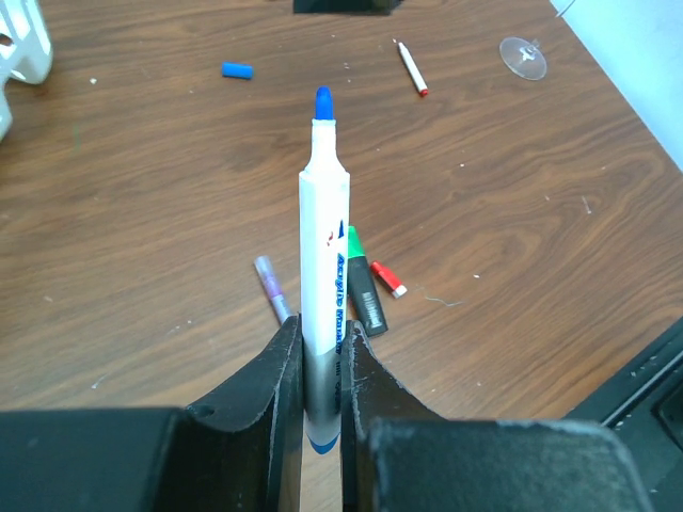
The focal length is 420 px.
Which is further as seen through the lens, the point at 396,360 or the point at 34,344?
the point at 396,360

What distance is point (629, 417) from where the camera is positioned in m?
0.429

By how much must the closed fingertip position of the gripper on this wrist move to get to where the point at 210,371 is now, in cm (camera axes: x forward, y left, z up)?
(18.3, 10.2, -6.5)

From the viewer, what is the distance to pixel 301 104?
1.498 ft

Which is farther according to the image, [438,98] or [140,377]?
[438,98]

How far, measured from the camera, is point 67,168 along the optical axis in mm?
357

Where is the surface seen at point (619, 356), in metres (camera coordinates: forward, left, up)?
(0.457, -0.301, -0.108)

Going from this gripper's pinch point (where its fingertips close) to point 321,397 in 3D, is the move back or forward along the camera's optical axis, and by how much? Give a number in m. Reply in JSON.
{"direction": "back", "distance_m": 0.029}

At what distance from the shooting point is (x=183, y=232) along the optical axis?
0.366m

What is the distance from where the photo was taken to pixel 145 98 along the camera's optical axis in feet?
1.323

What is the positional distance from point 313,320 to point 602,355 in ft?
1.486

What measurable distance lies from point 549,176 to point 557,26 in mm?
320

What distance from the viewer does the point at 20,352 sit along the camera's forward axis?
0.980ft

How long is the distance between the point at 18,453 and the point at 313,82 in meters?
0.493

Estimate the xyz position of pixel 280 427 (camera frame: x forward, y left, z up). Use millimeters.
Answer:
(78, 13, -32)

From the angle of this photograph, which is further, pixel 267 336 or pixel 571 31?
pixel 571 31

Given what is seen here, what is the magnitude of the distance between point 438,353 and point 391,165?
0.682 ft

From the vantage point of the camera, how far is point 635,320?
0.483m

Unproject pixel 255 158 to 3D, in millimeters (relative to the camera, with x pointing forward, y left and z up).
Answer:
(415, 93, 101)

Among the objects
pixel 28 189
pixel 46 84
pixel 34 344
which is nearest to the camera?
pixel 34 344

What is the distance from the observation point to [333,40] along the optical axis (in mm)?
509

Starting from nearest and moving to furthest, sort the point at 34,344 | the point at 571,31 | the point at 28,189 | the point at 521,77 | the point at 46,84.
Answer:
the point at 34,344 → the point at 28,189 → the point at 46,84 → the point at 521,77 → the point at 571,31

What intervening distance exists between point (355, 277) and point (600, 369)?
29.0 cm

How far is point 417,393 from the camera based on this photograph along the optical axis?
37.4 cm

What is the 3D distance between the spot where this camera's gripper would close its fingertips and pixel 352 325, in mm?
15

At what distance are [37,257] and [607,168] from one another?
26.28 inches

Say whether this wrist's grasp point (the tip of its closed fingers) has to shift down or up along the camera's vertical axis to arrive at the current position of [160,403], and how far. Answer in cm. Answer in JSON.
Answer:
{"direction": "down", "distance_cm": 8.5}
